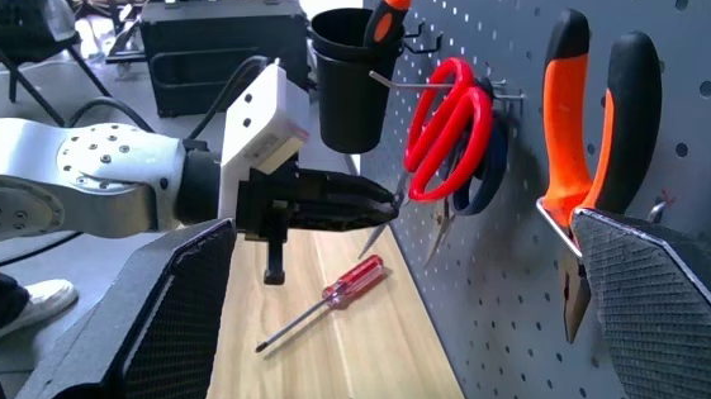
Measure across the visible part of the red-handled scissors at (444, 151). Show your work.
True size ~ 8.6 cm
Edges: (431, 200), (468, 63)
Size in the image = sqrt((468 - 431)**2 + (200 - 63)**2) = 142 px
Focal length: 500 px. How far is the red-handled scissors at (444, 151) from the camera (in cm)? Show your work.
Distance = focal length * true size / size in the image = 500 * 8.6 / 142 = 30.3 cm
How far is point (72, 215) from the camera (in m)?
0.302
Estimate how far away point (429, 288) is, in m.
0.556
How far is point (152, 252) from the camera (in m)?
0.078
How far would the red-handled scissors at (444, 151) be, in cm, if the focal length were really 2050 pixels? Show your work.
Distance = focal length * true size / size in the image = 2050 * 8.6 / 142 = 124.2 cm
